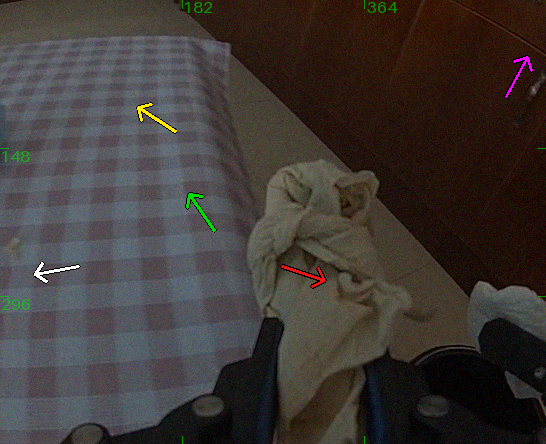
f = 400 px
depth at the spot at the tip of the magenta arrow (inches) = 23.4
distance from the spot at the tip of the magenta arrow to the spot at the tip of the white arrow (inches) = 31.5
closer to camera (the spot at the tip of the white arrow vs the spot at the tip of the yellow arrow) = spot at the tip of the white arrow
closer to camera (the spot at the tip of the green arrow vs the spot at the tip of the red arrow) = spot at the tip of the red arrow
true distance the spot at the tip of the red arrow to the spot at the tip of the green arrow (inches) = 5.9
